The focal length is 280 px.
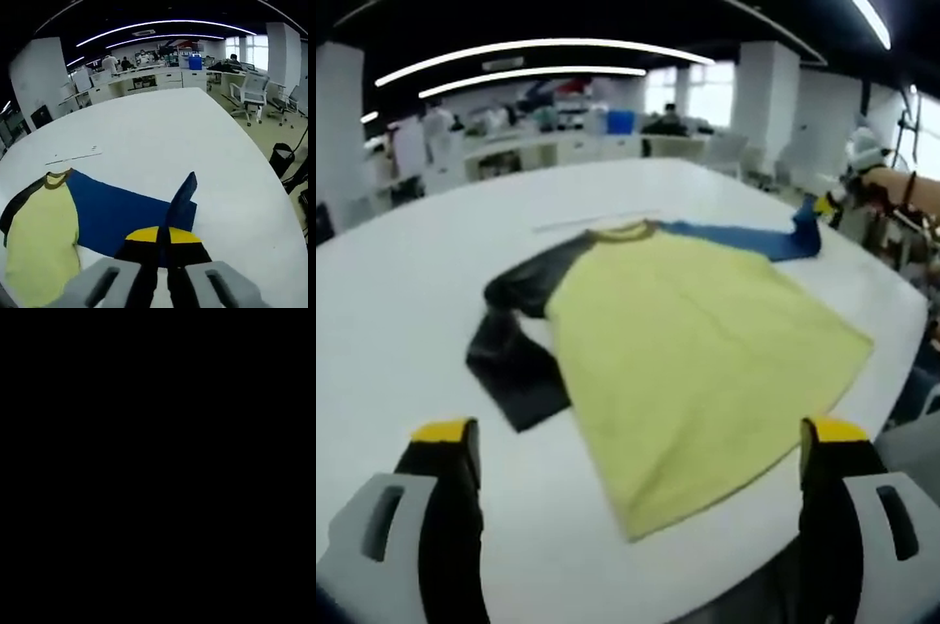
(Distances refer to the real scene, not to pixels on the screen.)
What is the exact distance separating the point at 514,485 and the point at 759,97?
4813 millimetres

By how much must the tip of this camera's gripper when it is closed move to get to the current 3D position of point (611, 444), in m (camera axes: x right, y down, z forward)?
(-0.015, 0.057, 0.073)

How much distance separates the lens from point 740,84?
308.7 centimetres

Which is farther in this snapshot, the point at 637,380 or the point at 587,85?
the point at 587,85

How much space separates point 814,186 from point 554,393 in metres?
5.008

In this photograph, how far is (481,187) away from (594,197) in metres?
0.462

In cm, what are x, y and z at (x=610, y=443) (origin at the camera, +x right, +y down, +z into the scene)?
(-1.4, 10.4, 20.0)

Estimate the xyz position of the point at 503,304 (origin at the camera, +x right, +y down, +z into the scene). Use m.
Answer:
(-0.150, -0.008, 0.310)

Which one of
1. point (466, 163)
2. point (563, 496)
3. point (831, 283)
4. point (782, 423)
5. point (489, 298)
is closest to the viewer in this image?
point (563, 496)

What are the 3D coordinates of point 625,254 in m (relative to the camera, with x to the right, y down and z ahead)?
(-0.003, -0.087, 0.411)

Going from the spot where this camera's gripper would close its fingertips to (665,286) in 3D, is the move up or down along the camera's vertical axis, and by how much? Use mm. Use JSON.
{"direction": "up", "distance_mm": 80}

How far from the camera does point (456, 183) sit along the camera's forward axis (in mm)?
1693

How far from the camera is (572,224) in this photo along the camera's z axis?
0.511 meters

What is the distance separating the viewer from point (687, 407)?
225mm

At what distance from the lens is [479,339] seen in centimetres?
27.0

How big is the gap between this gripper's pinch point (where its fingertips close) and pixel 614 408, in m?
0.105

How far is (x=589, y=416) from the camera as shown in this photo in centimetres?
21.7

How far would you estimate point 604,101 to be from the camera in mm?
4722

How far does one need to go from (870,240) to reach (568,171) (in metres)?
1.963

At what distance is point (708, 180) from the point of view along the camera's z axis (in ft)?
2.761

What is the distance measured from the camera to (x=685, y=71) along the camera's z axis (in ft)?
13.317

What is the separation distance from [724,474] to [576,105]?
6.494m

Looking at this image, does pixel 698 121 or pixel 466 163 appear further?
pixel 698 121

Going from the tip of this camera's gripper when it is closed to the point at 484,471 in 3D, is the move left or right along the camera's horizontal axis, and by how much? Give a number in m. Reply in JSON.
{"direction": "left", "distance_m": 0.117}

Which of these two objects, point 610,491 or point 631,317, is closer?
point 610,491

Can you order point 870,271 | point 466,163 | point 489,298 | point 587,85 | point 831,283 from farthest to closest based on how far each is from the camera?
1. point 587,85
2. point 466,163
3. point 870,271
4. point 831,283
5. point 489,298

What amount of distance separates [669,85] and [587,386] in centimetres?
661.6
